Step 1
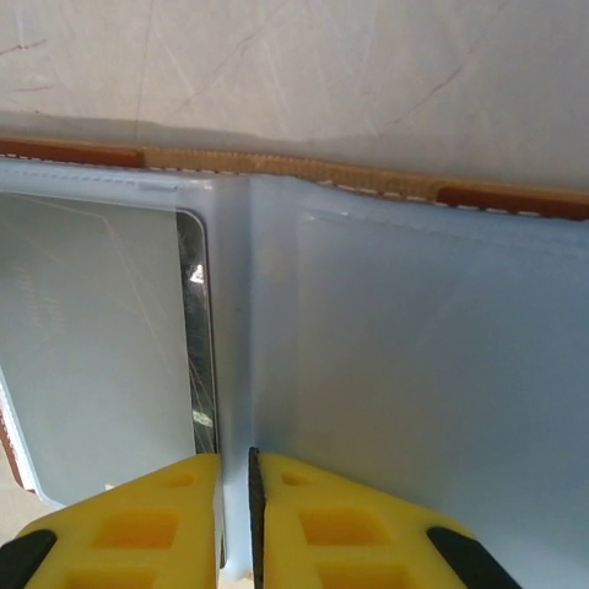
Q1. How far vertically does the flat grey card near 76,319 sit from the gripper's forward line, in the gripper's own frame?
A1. Nudge it 2.8 cm up.

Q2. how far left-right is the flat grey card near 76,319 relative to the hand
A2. 3.1 cm to the left.

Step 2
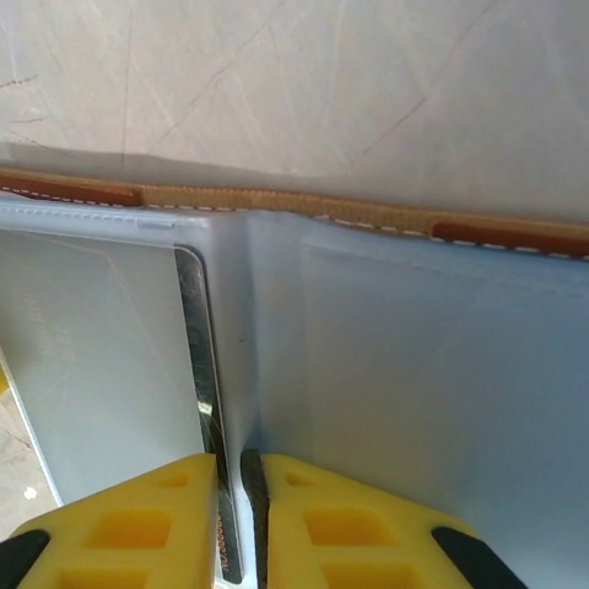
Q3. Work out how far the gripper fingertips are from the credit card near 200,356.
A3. The fingertips are 2.8 cm from the credit card near 200,356.

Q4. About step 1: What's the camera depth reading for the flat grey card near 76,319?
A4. The camera is 9.1 cm from the flat grey card near 76,319.

